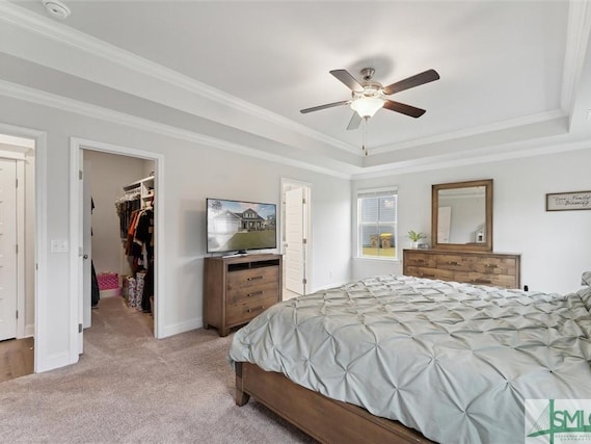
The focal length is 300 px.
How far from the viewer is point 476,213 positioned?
452cm

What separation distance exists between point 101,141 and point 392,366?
3.10m

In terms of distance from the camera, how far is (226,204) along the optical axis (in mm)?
3718

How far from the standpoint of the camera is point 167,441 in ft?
5.79

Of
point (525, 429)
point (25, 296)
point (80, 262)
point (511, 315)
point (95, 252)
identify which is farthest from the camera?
point (95, 252)

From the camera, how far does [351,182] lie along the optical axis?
6131mm

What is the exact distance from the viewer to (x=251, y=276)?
12.3 feet

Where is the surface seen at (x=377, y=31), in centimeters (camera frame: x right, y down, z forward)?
(57, -131, 208)

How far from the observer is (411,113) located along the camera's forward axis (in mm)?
2587

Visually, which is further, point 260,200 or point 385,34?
point 260,200

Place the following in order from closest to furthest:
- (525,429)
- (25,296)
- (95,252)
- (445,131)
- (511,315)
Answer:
(525,429), (511,315), (25,296), (445,131), (95,252)

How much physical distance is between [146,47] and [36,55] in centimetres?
69

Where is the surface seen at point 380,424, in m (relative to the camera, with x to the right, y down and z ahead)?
(0.39, 0.92, 1.37)

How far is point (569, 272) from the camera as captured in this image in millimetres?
3807

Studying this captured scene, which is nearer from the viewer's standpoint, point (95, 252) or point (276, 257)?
point (276, 257)

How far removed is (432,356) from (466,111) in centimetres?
313

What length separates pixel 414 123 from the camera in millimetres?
3856

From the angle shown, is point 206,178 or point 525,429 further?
point 206,178

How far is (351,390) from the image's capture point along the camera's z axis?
146 cm

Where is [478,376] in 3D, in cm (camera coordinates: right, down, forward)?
(71, 60, 117)

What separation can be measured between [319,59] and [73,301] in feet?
9.80

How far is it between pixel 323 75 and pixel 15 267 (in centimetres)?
384

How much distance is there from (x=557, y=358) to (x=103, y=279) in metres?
5.90
